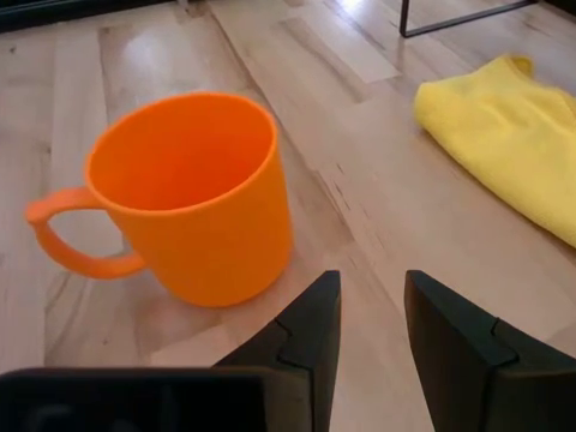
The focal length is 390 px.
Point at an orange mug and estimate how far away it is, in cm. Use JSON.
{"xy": [185, 184], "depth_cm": 22.6}
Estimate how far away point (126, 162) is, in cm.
19.1
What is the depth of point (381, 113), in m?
0.35
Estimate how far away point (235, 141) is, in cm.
21.2
